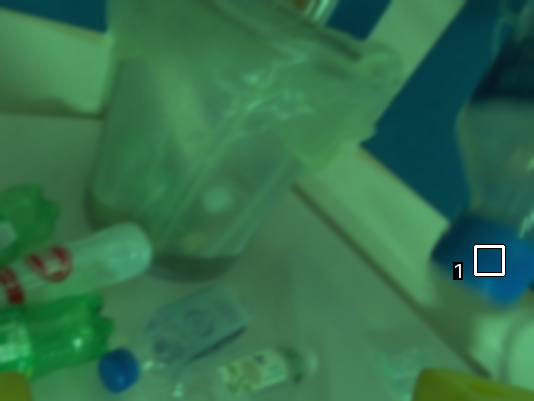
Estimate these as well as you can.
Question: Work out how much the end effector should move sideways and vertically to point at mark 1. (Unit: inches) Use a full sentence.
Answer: The horizontal and vertical correction to target mark 1 is 3.4in right and 0.3in up.

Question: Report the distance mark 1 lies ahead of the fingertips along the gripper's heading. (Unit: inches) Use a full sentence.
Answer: Ignoring sideways offset, mark 1 is ahead of the fingertips along the gripper's pointing direction by 1.9in.

